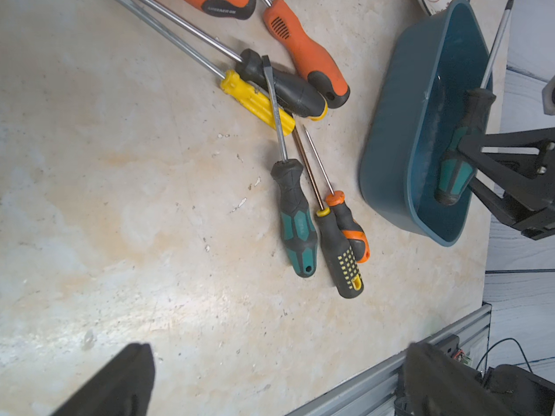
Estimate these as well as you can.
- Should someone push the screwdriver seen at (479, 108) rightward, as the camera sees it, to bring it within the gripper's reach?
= no
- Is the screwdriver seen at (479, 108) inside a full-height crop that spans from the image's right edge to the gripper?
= yes
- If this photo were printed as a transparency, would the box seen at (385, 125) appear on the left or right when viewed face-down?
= left
